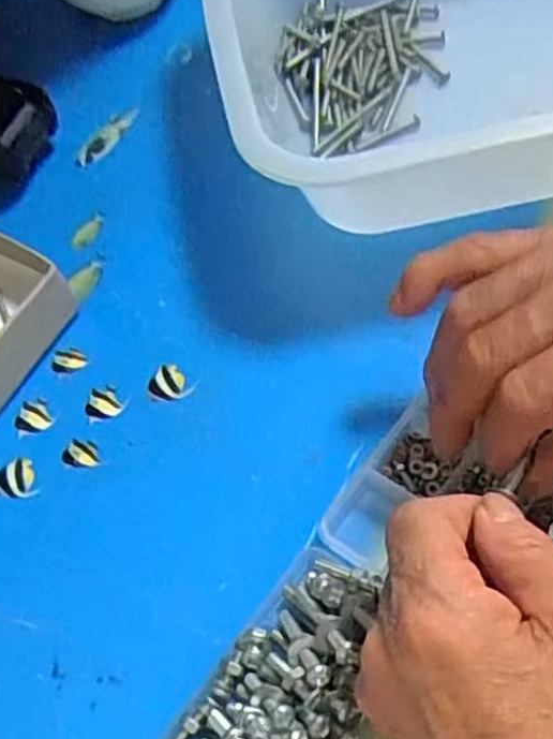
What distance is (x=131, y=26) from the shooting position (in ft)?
1.660

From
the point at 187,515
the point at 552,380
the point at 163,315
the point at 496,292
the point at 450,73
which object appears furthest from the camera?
the point at 450,73

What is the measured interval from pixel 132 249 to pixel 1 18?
18.8 centimetres

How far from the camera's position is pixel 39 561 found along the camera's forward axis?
343mm

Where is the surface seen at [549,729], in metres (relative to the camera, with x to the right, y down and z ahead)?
(0.074, 0.097, 0.201)

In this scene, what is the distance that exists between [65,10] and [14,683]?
375 mm

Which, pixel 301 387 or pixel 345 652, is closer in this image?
pixel 345 652

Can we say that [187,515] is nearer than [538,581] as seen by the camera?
No

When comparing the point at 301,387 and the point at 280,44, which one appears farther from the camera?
the point at 280,44

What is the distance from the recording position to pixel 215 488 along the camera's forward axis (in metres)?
0.348

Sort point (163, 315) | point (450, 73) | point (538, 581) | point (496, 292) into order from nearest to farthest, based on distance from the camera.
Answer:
point (538, 581) → point (496, 292) → point (163, 315) → point (450, 73)

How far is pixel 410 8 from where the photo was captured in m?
0.470

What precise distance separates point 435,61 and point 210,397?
0.717 feet

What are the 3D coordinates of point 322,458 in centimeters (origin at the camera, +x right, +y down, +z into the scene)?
(2.0, 3.9, 34.7)

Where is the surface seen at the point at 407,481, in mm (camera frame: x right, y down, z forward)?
(55, 47, 327)

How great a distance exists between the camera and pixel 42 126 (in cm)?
45.1

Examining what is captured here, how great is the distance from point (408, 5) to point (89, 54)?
0.185 metres

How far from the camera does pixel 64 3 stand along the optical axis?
509mm

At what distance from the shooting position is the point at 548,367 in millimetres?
256

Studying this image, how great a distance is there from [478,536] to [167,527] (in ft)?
0.465

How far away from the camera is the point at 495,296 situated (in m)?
0.281

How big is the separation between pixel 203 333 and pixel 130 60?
0.649 feet

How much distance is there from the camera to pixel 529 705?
20.4cm
